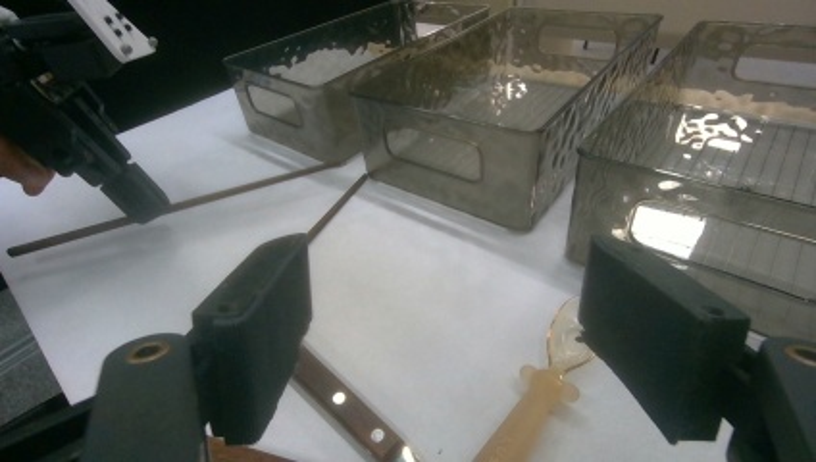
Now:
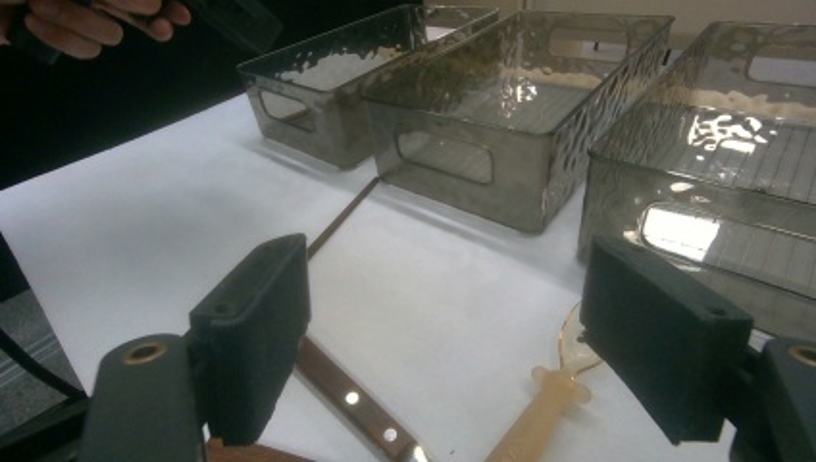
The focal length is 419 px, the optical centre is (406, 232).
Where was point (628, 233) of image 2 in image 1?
[616, 231]
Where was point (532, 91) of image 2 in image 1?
[522, 88]
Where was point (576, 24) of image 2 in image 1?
[566, 21]
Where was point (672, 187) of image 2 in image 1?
[660, 185]
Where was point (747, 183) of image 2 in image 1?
[733, 182]
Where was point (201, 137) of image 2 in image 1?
[186, 133]
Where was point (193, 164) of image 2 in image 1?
[178, 160]
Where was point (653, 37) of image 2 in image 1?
[641, 36]
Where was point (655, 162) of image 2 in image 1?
[643, 160]
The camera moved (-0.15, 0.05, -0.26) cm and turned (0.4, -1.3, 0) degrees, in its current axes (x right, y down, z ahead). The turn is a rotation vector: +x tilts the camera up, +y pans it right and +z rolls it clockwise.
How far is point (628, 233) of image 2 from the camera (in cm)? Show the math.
In image 1: (616, 231)
Lens distortion: small
Without the rotation = (616, 231) rotated by (-0.4, 1.3, 0) degrees = (628, 234)
Parallax in y = 234 − 233 = 1 px, too small to triangulate
Depth ≈ 22.5 cm
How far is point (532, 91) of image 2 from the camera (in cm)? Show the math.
In image 1: (522, 88)
Lens distortion: small
Without the rotation = (522, 88) rotated by (-0.4, 1.3, 0) degrees = (532, 90)
Parallax in y = 90 − 91 = -1 px, too small to triangulate
Depth ≈ 46.9 cm
